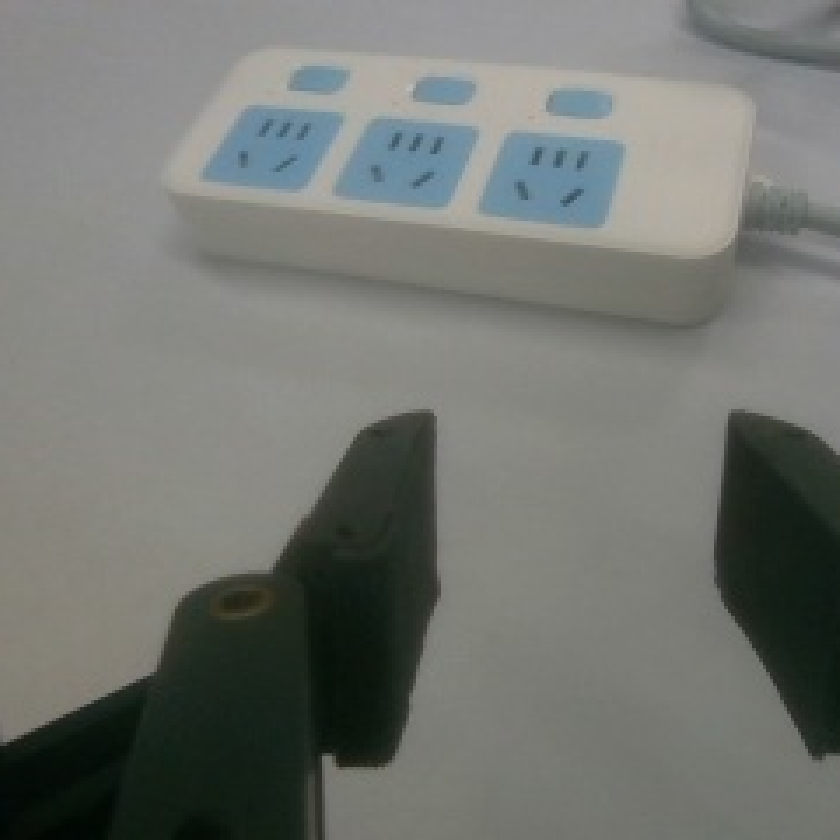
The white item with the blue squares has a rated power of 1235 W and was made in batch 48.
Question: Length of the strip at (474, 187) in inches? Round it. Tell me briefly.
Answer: Based on the photo, the length of the strip at (474, 187) is estimated at 6 in.

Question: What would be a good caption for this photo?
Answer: A white power strip with blue sockets lies on a pale surface in front of an open gripper.

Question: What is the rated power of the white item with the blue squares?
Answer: 1235 W

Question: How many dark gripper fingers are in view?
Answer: Two

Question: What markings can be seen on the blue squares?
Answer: Short dark slots

